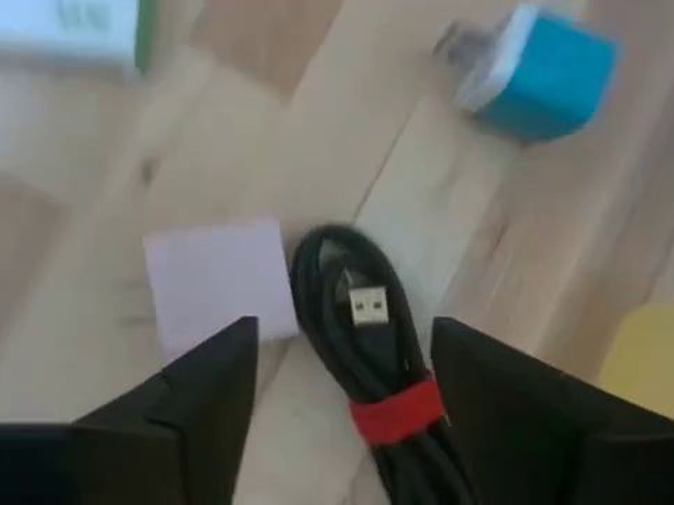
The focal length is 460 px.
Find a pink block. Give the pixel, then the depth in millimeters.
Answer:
(219, 282), 140 millimeters

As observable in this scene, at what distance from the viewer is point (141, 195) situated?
0.16 metres

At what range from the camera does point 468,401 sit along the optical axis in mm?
89

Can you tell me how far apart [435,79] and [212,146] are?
8.9cm

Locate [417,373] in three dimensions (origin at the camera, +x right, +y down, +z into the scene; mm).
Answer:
(26, 40, 154)

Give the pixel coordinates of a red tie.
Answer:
(398, 413)

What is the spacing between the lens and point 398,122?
176 millimetres

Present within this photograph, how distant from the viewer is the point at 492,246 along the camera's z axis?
18.2 cm

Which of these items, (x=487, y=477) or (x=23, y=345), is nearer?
(x=487, y=477)

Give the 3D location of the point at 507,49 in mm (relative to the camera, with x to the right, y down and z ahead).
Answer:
(56, -67, 153)

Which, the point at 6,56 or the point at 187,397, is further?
the point at 6,56

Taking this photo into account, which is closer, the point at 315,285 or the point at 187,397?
the point at 187,397

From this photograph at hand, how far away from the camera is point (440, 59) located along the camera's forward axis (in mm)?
178

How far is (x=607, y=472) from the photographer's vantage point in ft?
0.18

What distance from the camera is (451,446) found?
151 millimetres

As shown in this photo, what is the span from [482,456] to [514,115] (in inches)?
4.97

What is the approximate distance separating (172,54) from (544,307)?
172 mm

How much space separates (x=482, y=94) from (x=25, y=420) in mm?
201

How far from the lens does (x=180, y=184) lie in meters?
0.16
